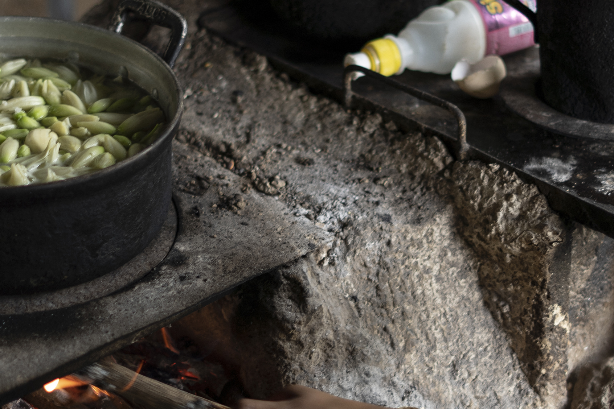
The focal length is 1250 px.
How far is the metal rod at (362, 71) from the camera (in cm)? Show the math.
Edges: (343, 77), (466, 136)
Actual size ≈ 21.4 cm
Size in pixels = √((466 − 343)² + (136 − 77)²) = 136 px
Depth = focal length × actual size / size in pixels = 1250 × 21.4 / 136 = 196.7 cm
